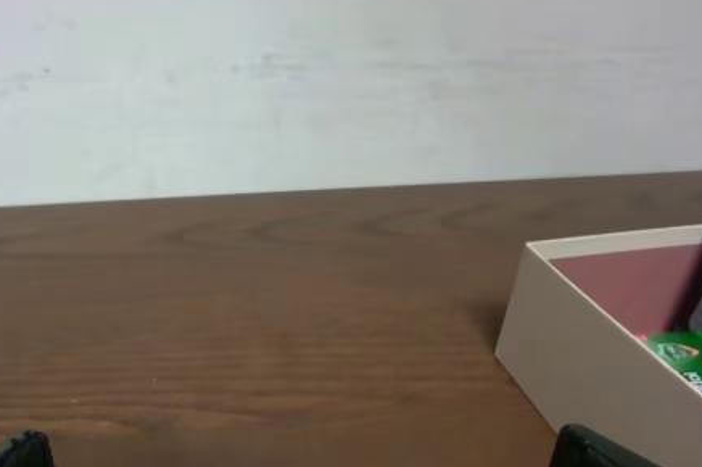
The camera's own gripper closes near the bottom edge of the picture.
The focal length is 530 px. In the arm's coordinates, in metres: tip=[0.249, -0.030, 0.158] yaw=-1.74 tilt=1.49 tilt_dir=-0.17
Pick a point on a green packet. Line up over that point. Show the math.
Green packet: at (689, 350)
Where the gripper would land: below the picture
Offset right in the picture ≈ 0.255 m
Offset up in the picture ≈ 0.190 m
Picture right, in the arm's axes = (cos(yaw), sin(yaw)) = (cos(-1.74), sin(-1.74)) = (-0.168, -0.986)
Picture up, in the arm's axes = (-sin(yaw), cos(yaw)) = (0.986, -0.168)
Move = offset right × picture right + offset up × picture up = 0.255 × (-0.168, -0.986) + 0.190 × (0.986, -0.168) = (0.145, -0.283) m
New position = tip + move = (0.249, -0.030) + (0.145, -0.283) = (0.394, -0.313) m
Distance to move = √(0.145² + (-0.283)²) = 0.318 m
Lined up before the move (within 0.02 m)? 0.318 ≥ 0.02, so no
